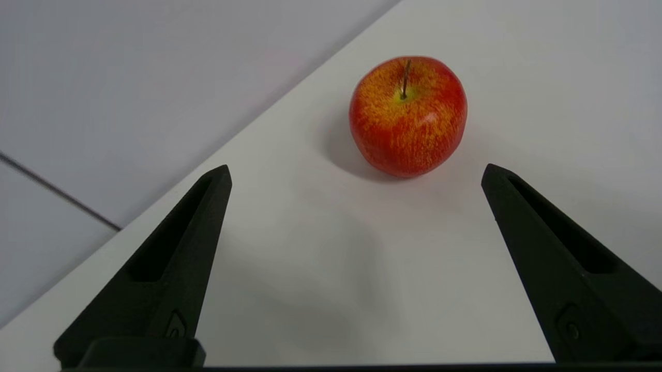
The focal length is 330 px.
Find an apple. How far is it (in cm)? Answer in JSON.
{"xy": [408, 115], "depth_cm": 20.3}
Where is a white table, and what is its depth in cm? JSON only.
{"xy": [320, 290], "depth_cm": 22.0}
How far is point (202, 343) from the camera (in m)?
0.216
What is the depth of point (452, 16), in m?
0.361
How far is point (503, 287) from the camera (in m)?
0.200
